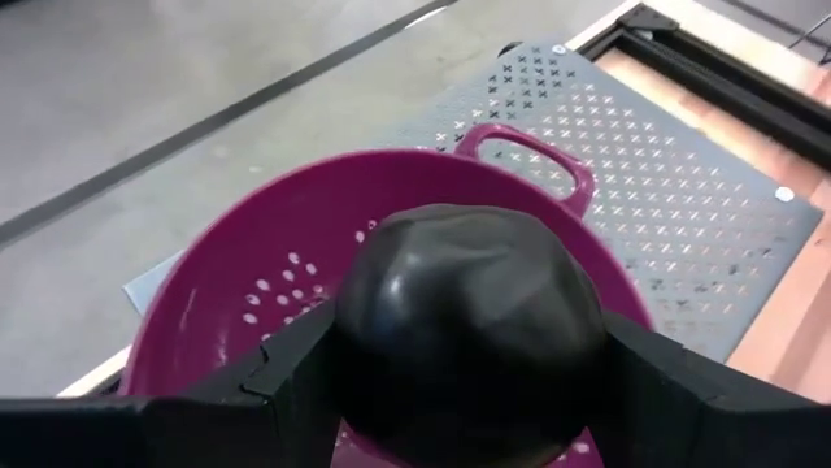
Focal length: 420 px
**Question:** In order to align with the grey metal stand at (675,195), should the arm translate left or right?
**Answer:** right

**Question:** Straight-line distance, gripper fingertips to the purple perforated colander at (260,260)?
**Answer:** 3.3 inches

**Question:** Compute the lateral displacement of the purple bowl at (234,272) from the center of the fingertips.
**Answer:** left: 3.0 inches

**Question:** how far is the hand from the dark wrinkled ball at (469,330) at the finger tips
**Answer:** 1.5 inches

